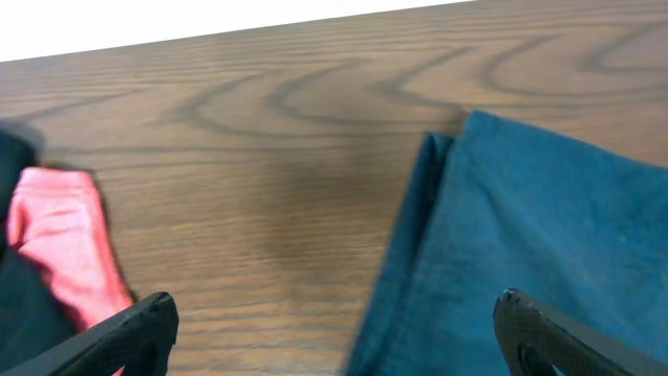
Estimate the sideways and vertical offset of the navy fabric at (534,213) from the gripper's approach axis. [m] right: 0.159 metres and down: 0.064 metres
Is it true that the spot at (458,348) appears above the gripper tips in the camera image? no
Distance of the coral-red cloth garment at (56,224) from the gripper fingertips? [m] 0.288 metres
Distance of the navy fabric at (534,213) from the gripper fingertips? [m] 0.237 metres
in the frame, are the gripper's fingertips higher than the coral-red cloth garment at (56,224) no
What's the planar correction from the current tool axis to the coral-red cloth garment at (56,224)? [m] left: 0.227 metres and down: 0.074 metres
